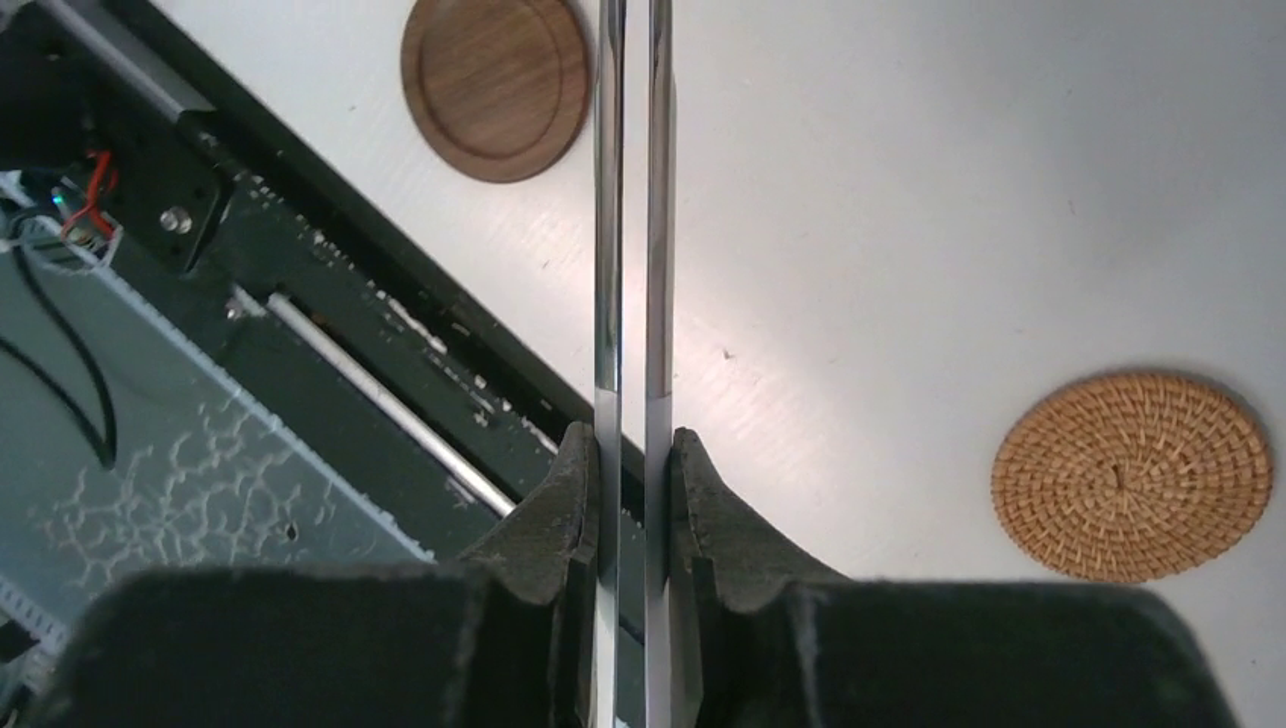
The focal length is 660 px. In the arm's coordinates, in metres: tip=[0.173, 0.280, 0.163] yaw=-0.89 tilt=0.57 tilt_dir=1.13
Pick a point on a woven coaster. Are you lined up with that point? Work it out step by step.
Woven coaster: at (1132, 473)
Where the gripper would land: (739, 274)
Error right in the image: about 0.169 m
Error up in the image: about -0.071 m
Image right, in the arm's axes = (cos(yaw), sin(yaw)) = (cos(-0.89), sin(-0.89)) = (0.629, -0.777)
Image up, in the arm's axes = (-sin(yaw), cos(yaw)) = (0.777, 0.629)
Move = error right * image right + error up * image up = 0.169 * (0.629, -0.777) + (-0.071) * (0.777, 0.629) = (0.051, -0.176) m
Goal = tip + move = (0.173, 0.280) + (0.051, -0.176) = (0.224, 0.104) m
Distance to move = sqrt(0.051^2 + (-0.176)^2) = 0.183 m
Lined up (within 0.02 m)? 0.183 >= 0.02, so no
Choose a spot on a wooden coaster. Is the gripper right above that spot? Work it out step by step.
Wooden coaster: at (493, 52)
Where the gripper would land: (739, 274)
Error right in the image: about -0.108 m
Error up in the image: about 0.092 m
Image right, in the arm's axes = (cos(yaw), sin(yaw)) = (cos(-0.89), sin(-0.89)) = (0.629, -0.777)
Image up, in the arm's axes = (-sin(yaw), cos(yaw)) = (0.777, 0.629)
Move = error right * image right + error up * image up = -0.108 * (0.629, -0.777) + 0.092 * (0.777, 0.629) = (0.004, 0.142) m
Goal = tip + move = (0.173, 0.280) + (0.004, 0.142) = (0.177, 0.422) m
Distance to move = sqrt(0.004^2 + 0.142^2) = 0.142 m
Lined up (within 0.02 m)? 0.142 >= 0.02, so no
